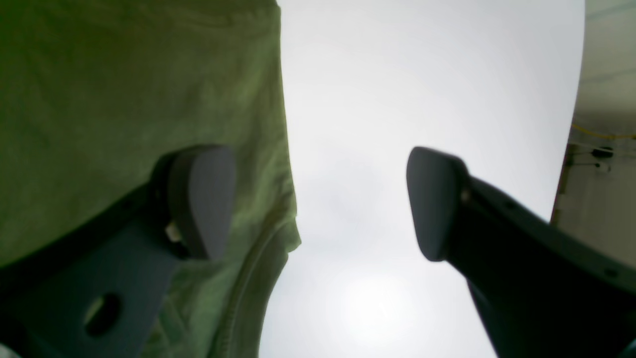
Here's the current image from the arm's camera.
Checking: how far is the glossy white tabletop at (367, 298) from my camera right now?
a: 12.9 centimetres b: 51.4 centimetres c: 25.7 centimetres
c
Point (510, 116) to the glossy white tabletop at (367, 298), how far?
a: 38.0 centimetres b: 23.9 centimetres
b
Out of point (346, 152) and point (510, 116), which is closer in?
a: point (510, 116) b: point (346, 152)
b
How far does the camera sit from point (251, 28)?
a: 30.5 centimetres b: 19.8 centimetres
b
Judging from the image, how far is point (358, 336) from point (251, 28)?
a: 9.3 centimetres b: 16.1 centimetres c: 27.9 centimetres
c
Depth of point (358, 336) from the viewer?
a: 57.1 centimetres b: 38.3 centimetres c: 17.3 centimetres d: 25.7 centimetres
d
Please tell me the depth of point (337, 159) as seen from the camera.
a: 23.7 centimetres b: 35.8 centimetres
a
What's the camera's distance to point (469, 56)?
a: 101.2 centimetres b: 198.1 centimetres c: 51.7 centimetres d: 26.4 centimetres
d
